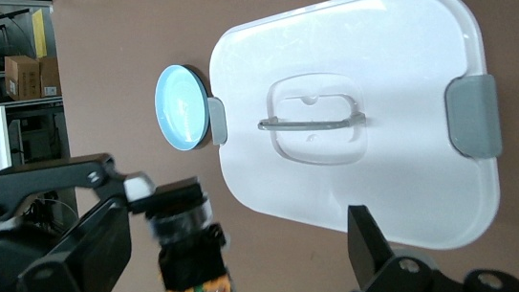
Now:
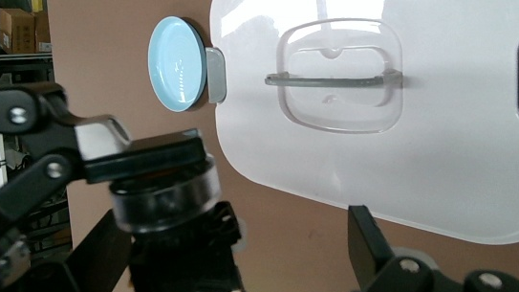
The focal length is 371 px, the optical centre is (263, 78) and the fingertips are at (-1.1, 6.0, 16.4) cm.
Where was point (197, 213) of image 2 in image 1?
[198, 230]
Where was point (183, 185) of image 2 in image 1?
[189, 212]
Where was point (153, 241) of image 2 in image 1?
[172, 248]
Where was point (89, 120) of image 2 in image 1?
[130, 176]
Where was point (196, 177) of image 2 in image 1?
[197, 207]
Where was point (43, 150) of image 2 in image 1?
[106, 197]
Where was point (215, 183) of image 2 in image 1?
[209, 210]
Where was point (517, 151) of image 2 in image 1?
[452, 173]
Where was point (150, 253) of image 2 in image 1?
[171, 255]
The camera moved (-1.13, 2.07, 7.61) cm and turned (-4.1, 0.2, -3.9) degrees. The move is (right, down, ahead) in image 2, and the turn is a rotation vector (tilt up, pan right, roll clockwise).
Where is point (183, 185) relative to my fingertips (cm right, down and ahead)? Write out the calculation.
Same point in image 1: (189, 212)
Lens distortion: small
Corrected for the turn = (189, 212) rotated by (4.1, -0.2, 3.9) degrees = (181, 178)
Parallax in y = 178 - 185 = -7 px, too small to triangulate
Depth ~ 14.8 cm
Right of the camera = (x - centre x) * depth / focal length = (183 - 263) * 14.8 / 371 = -3.2 cm
Down from the camera = (y - centre y) * depth / focal length = (185 - 78) * 14.8 / 371 = 4.3 cm
From the fingertips = (right, down, depth) - fingertips = (-3.2, 4.3, 14.8) - (-1.1, 6.0, 16.4) = (-2.1, -1.7, -1.6) cm
Between the fingers? no
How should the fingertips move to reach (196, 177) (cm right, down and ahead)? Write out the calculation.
Same point in image 1: (197, 207)
Lens distortion: small
Corrected for the turn = (197, 207) rotated by (4.1, -0.2, 3.9) degrees = (190, 173)
Parallax in x = 190 - 196 = -6 px, too small to triangulate
Depth ~ 15.2 cm
Right of the camera = (x - centre x) * depth / focal length = (196 - 263) * 15.2 / 371 = -2.7 cm
Down from the camera = (y - centre y) * depth / focal length = (177 - 78) * 15.2 / 371 = 4.1 cm
From the fingertips = (right, down, depth) - fingertips = (-2.7, 4.1, 15.2) - (-1.1, 6.0, 16.4) = (-1.6, -1.9, -1.2) cm
Between the fingers? no
